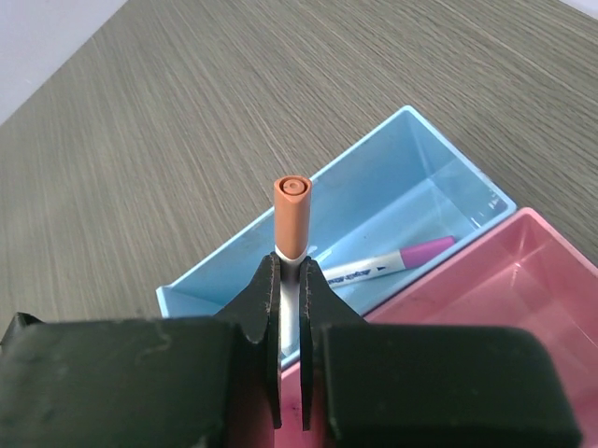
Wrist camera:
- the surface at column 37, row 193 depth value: 436 mm
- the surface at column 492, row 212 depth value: 164 mm
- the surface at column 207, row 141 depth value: 336 mm
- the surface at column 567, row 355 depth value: 172 mm
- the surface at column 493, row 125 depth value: 228 mm
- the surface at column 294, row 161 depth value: 286 mm
